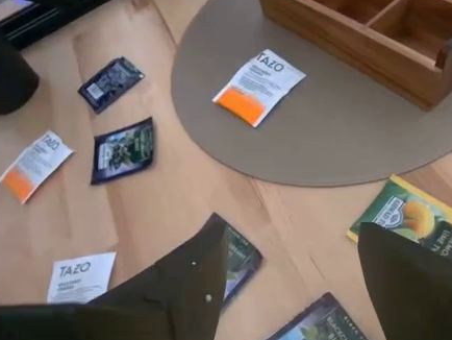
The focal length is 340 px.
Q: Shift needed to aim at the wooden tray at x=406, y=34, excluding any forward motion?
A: right: 129 mm / up: 72 mm
